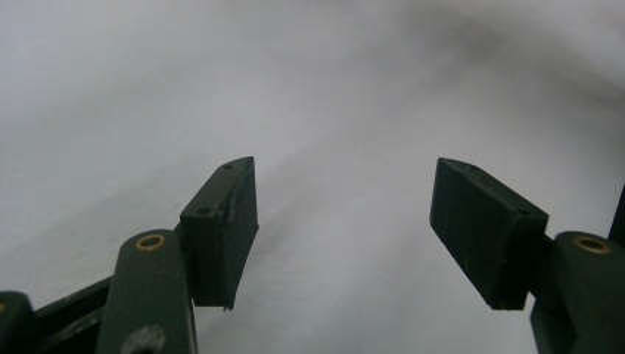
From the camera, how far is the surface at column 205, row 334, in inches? Roughly 4.8 in from the viewpoint.
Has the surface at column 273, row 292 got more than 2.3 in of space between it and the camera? yes
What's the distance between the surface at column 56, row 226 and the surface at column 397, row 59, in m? Somewhere around 0.214 m.
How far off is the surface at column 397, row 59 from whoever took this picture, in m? 0.224 m.
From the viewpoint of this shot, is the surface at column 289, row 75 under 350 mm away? yes
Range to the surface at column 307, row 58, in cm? 19.8 cm.
